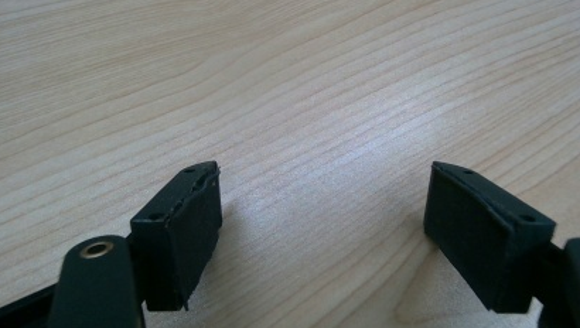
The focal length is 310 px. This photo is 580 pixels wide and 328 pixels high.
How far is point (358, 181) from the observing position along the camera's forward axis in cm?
11.2

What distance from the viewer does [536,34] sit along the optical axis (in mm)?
151

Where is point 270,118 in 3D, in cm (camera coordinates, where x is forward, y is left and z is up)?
(12.7, 0.8, 1.9)

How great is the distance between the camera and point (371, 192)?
0.110 m

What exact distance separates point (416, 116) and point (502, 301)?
82 mm

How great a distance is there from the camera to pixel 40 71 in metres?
0.142

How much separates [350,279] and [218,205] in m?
0.047

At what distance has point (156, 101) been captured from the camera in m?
0.133

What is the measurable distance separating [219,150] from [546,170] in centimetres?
12.4

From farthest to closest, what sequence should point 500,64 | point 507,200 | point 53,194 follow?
point 500,64, point 53,194, point 507,200

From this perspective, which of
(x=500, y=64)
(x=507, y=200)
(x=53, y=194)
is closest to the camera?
(x=507, y=200)

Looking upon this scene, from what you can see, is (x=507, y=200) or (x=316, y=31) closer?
(x=507, y=200)

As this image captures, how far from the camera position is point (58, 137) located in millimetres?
123

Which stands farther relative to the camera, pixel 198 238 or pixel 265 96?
pixel 265 96

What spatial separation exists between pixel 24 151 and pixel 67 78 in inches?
1.56

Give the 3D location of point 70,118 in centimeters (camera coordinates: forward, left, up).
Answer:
(12.9, 9.2, 1.9)

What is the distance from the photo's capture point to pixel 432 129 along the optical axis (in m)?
0.124

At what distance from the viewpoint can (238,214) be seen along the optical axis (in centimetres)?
10.7

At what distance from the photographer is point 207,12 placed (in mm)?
163

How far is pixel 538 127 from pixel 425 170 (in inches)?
2.14

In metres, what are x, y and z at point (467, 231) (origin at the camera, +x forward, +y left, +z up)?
(0.070, -0.041, -0.015)

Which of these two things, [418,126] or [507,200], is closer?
[507,200]

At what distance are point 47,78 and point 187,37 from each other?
0.215 ft
